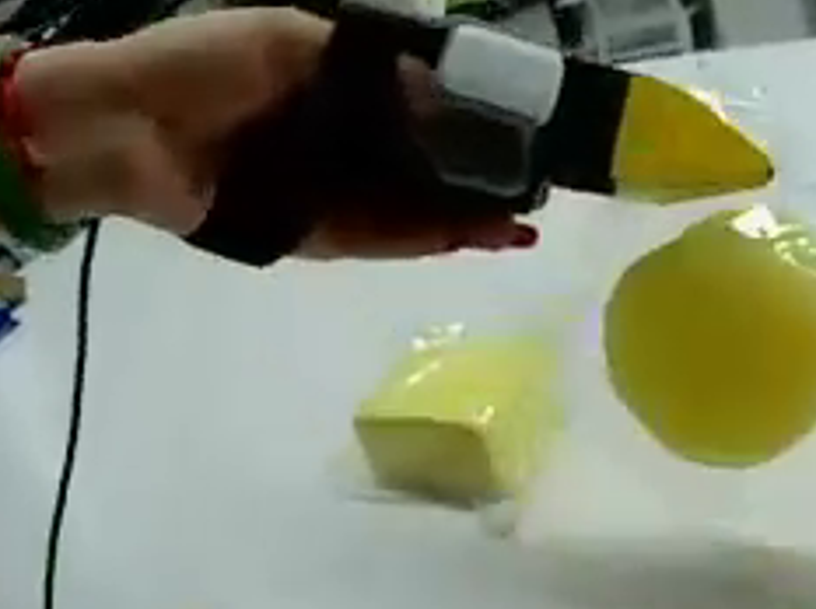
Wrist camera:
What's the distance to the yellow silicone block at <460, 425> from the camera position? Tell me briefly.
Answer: The yellow silicone block at <460, 425> has a depth from the camera of 0.324 m.
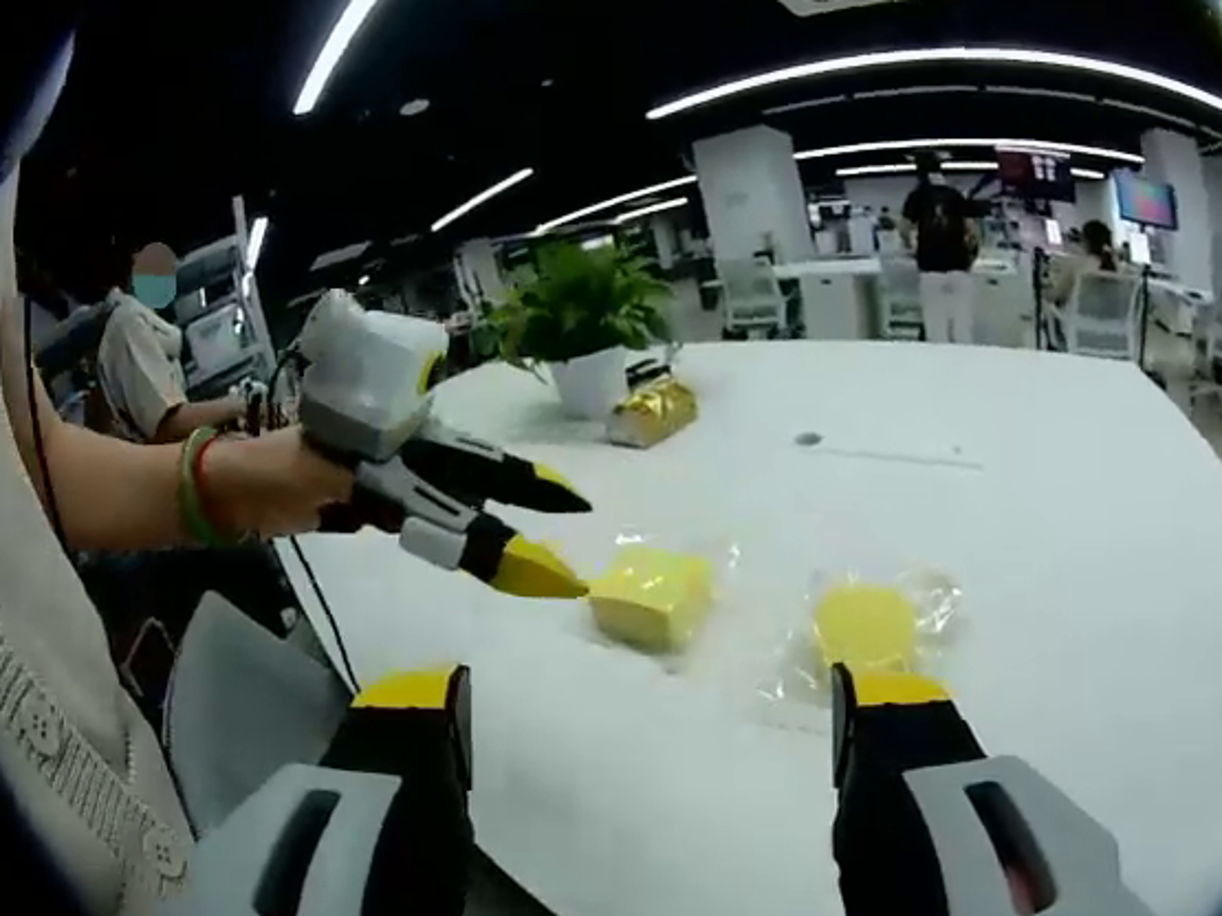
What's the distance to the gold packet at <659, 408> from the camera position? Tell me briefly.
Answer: The gold packet at <659, 408> has a depth from the camera of 0.725 m.
